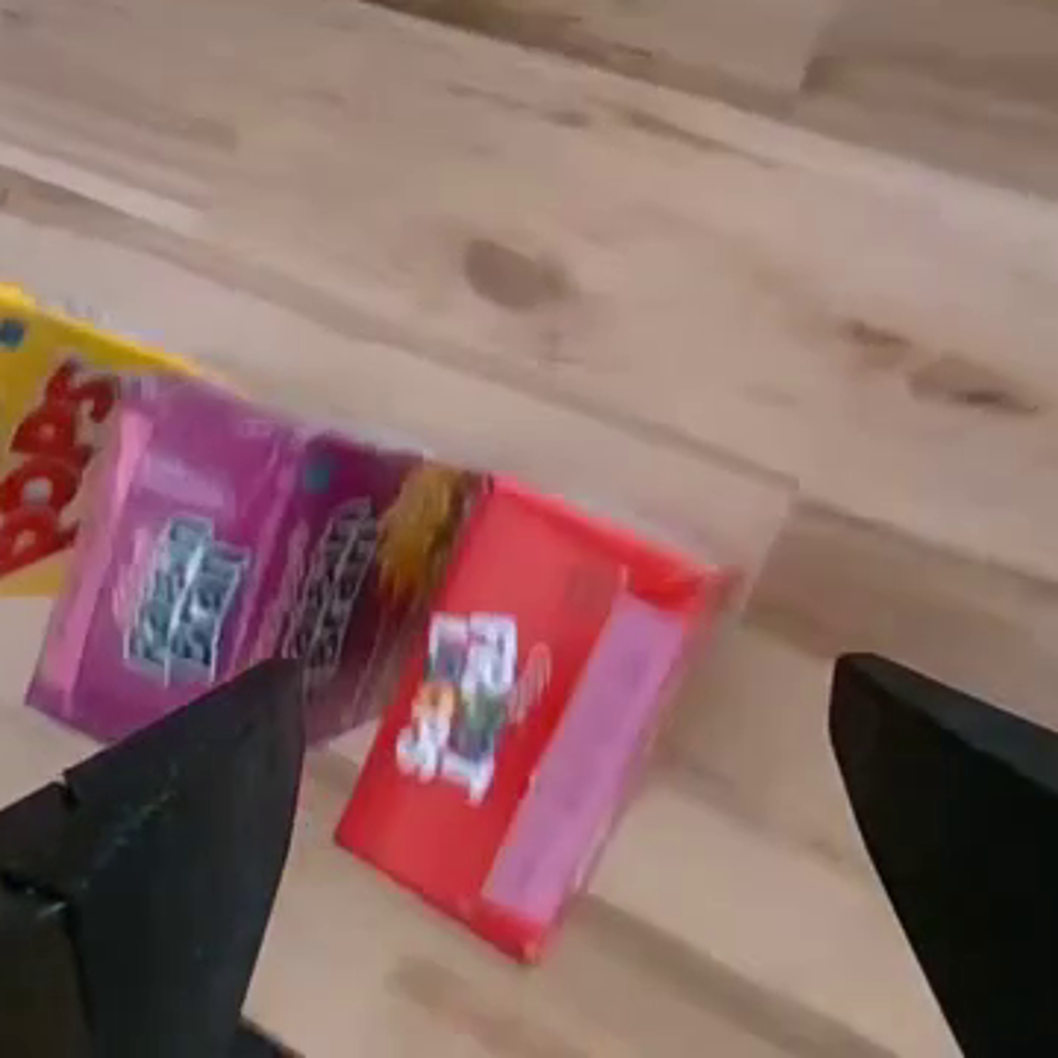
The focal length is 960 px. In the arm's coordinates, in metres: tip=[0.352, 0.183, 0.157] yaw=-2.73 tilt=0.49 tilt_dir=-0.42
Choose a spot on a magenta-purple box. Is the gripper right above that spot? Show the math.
Magenta-purple box: at (221, 574)
Where the gripper would land: (650, 649)
Error right in the image ≈ -0.075 m
Error up in the image ≈ 0.011 m
Image right, in the arm's axes = (cos(yaw), sin(yaw)) = (cos(-2.73), sin(-2.73)) = (-0.916, -0.400)
Image up, in the arm's axes = (-sin(yaw), cos(yaw)) = (0.400, -0.916)
Move = error right × image right + error up × image up = -0.075 × (-0.916, -0.400) + 0.011 × (0.400, -0.916) = (0.073, 0.020) m
Target = tip + move = (0.352, 0.183) + (0.073, 0.020) = (0.425, 0.203) m
Length of the move = √(0.073² + 0.020²) = 0.076 m
Lined up (within 0.02 m)? 0.076 ≥ 0.02, so no
